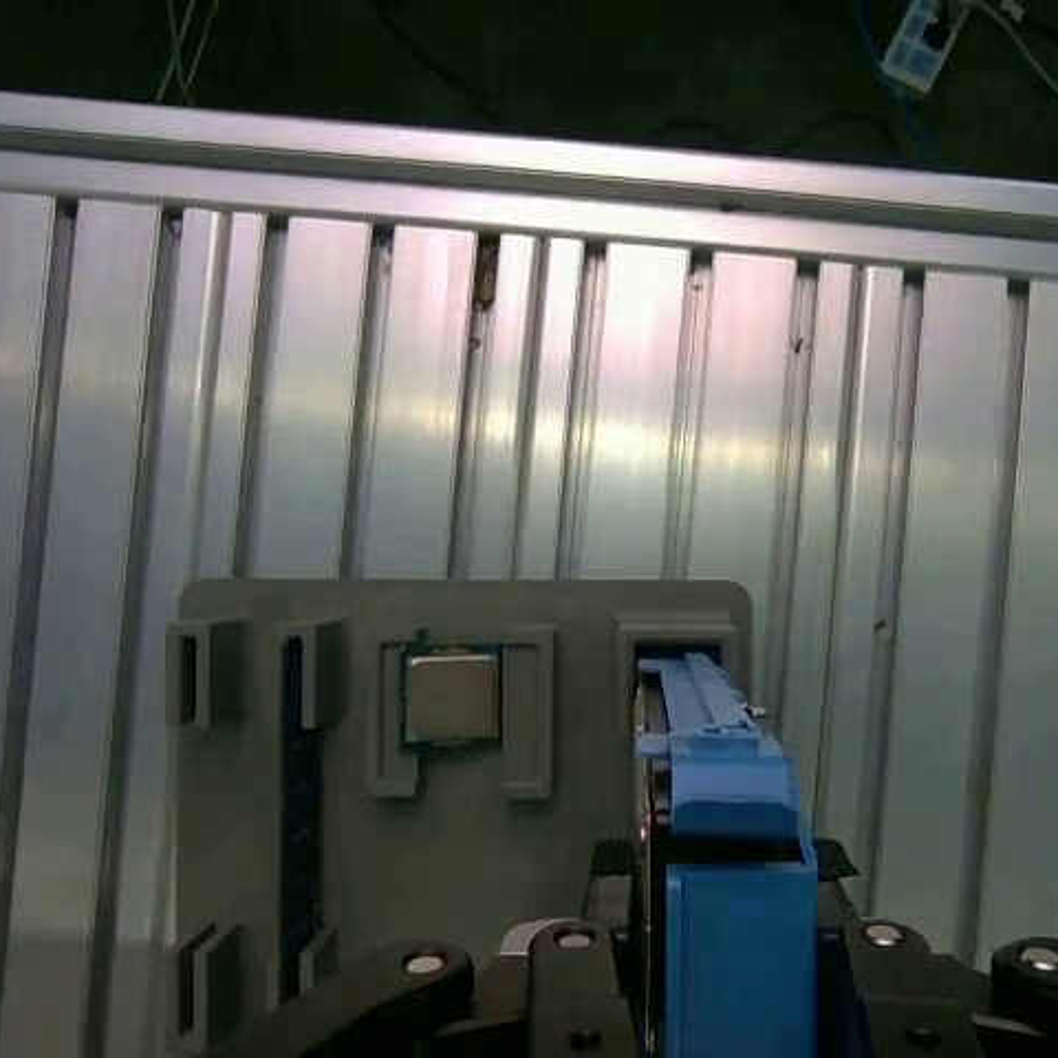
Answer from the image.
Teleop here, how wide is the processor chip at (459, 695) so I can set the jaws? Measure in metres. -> Somewhere near 0.031 m.
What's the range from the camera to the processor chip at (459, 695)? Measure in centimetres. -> 30.6 cm from the camera.
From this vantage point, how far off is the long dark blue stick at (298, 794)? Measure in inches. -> Around 11.7 in.
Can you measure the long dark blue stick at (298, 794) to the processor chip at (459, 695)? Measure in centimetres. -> roughly 6.3 cm
